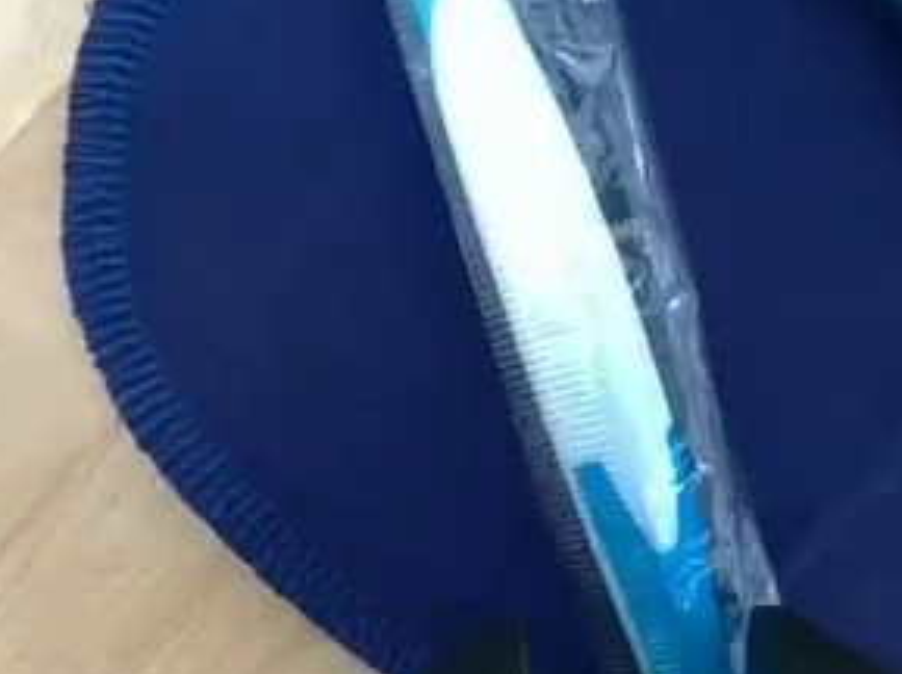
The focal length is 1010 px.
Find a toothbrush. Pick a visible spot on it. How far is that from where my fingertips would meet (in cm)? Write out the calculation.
Where the fingertips would meet: pixel (632, 642), depth ~ 11.0 cm
Toothbrush: pixel (575, 329), depth ~ 10.5 cm
Ahead = object depth - fingertip depth = 10.5 - 11.0 = -0.5 cm
Right of the fingertips ~ -0.6 cm
Down from the fingertips ~ -3.3 cm
Total distance = sqrt(ahead**2 + right**2 + down**2) = sqrt((-0.5)**2 + (-0.6)**2 + (-3.3)**2) = 3.4 cm
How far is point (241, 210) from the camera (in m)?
0.106
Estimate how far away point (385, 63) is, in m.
0.106
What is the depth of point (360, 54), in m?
0.106
